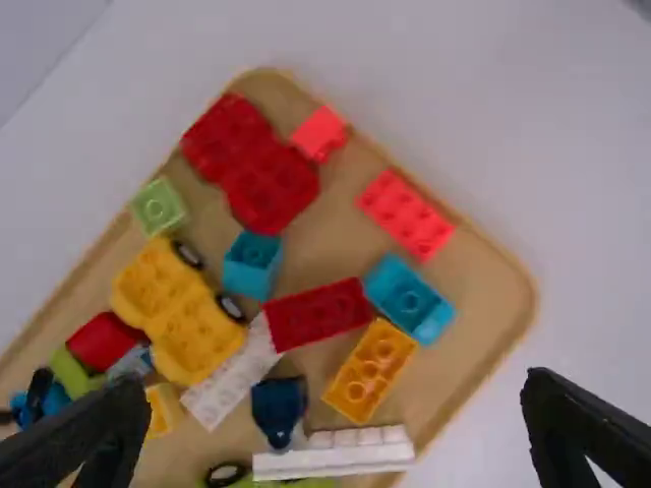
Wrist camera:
1. Before I do anything, I need to know how wide the orange brick @ (371,369) is.
3.3 centimeters
2. Planning a pinch grasp on the teal brick @ (409,297): how wide is it?
3.3 centimeters
3. How long do you think the teal brick @ (409,297) is?
6.0 centimeters
4. Tell me if the dark red brick @ (317,316) is wider than 1 centimeter. (yes/no)
Yes
5. Before I go further, how long is the dark red brick @ (317,316)?
6.4 centimeters
